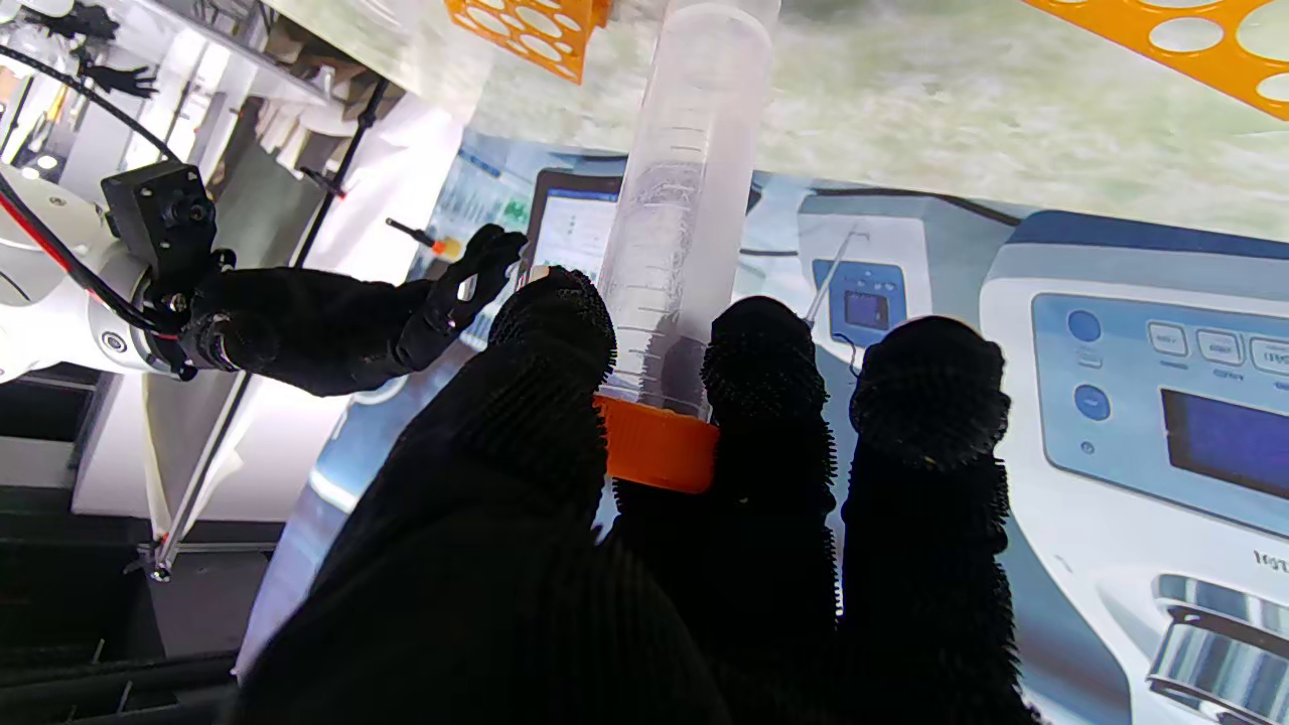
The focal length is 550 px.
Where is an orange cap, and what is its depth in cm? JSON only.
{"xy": [660, 439], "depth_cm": 10.9}
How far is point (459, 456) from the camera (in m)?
0.068
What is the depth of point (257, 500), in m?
3.636
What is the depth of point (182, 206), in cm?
27.0
